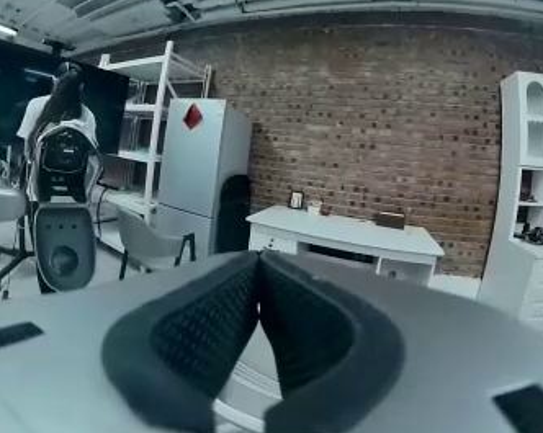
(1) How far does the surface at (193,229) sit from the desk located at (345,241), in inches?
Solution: About 40.4 inches.
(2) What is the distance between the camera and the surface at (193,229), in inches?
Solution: About 69.5 inches.
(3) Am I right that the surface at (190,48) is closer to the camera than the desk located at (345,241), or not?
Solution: No.
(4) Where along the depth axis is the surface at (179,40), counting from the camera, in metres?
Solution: About 2.146 metres.
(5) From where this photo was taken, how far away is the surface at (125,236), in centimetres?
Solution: About 136.0 centimetres.
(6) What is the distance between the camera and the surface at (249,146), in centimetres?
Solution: About 211.8 centimetres.
